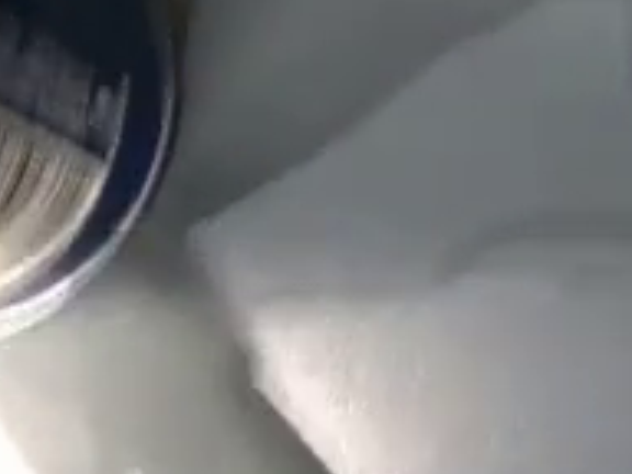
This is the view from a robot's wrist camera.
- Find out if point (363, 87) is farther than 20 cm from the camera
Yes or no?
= No
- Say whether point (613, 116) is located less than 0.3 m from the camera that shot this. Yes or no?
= Yes
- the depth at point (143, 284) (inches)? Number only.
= 6.6
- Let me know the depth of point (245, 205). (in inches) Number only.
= 6.5
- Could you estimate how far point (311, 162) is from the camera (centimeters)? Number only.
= 16.5
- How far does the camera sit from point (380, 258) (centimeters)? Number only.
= 16.0
